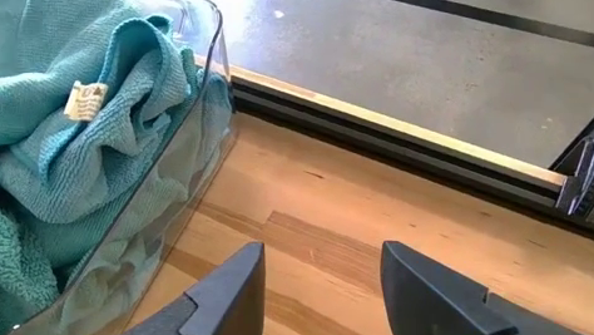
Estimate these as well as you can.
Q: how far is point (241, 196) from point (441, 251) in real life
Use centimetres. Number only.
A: 15.0
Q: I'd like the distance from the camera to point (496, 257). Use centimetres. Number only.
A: 26.8
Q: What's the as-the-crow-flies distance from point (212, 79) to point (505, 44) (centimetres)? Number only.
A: 152.8
